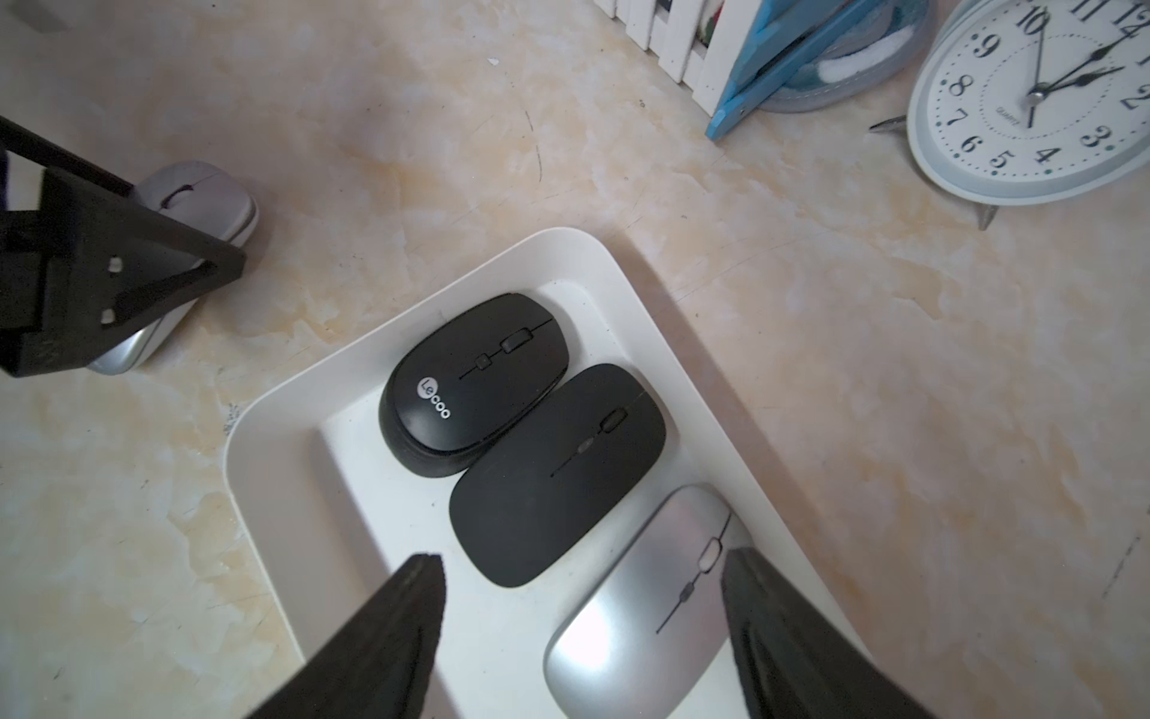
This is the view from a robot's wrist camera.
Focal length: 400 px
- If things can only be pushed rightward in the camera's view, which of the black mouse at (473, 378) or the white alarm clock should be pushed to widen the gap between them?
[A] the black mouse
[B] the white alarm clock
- [B]
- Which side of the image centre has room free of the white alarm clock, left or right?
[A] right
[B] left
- [B]
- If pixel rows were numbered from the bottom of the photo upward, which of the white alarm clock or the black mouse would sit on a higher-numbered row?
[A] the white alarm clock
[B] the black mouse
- [A]
